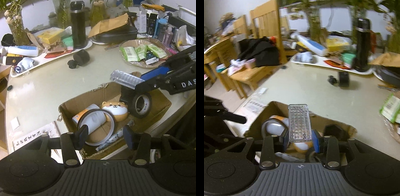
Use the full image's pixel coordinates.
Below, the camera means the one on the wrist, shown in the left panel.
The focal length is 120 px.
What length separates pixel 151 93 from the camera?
0.288 meters

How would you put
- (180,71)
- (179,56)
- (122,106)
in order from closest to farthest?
(180,71) → (179,56) → (122,106)

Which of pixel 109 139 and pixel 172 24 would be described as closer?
pixel 109 139

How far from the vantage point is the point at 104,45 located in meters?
0.557

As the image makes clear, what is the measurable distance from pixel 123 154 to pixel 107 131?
0.071 meters

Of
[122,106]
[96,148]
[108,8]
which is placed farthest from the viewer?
[108,8]

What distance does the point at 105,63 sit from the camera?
45.7 centimetres

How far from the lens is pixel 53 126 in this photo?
0.298 m

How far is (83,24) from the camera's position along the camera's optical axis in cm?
45.0

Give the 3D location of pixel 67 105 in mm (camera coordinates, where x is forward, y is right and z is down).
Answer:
(259, -70, 17)

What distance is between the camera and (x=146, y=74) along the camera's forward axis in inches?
8.06

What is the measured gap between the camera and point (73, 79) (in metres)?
0.405

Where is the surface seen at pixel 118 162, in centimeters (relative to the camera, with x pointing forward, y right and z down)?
(5.9, 1.1, 3.7)

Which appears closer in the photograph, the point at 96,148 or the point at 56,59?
the point at 96,148

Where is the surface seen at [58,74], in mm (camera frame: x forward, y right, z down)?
(424, -152, -89)

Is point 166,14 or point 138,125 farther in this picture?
point 166,14

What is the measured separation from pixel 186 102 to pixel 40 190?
458 mm

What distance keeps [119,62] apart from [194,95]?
34.3 cm

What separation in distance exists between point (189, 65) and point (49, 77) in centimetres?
43.3

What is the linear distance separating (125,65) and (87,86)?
185 mm

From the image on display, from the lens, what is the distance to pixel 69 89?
0.376 m

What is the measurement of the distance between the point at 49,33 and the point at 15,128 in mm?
421

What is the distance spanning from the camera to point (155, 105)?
0.287 meters
